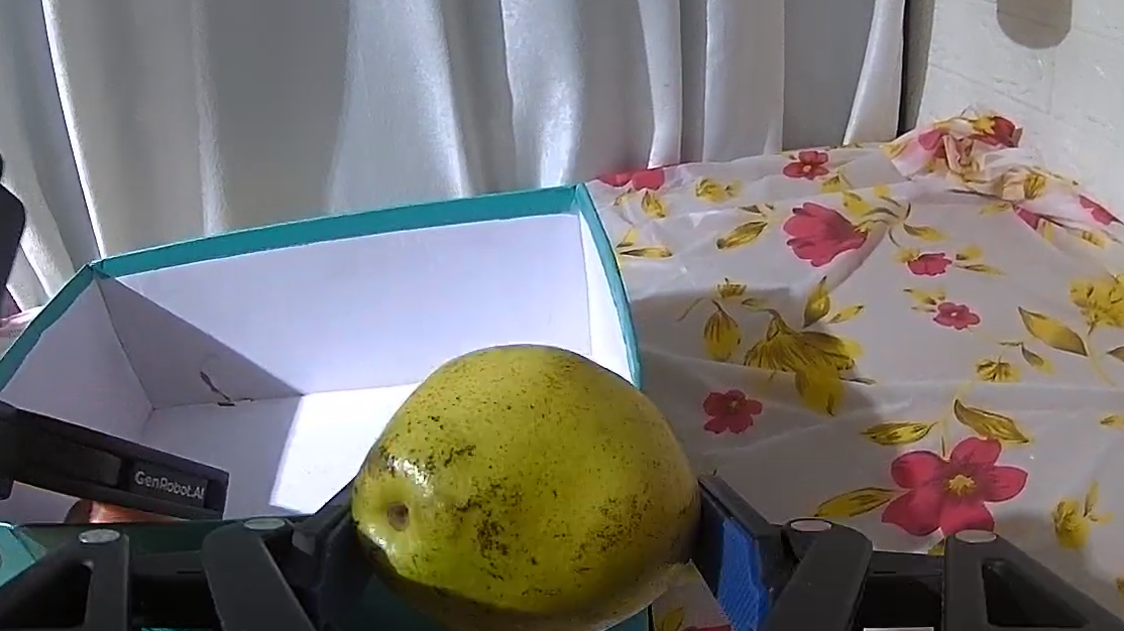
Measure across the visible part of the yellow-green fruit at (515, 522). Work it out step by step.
Real size: about 4.8 cm
Opposite edges: (446, 626), (615, 373)
Apparent size = sqrt((615 - 446)^2 + (626 - 373)^2) = 304 px
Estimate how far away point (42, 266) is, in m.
0.532
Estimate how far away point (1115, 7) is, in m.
0.385
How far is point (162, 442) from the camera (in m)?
0.407
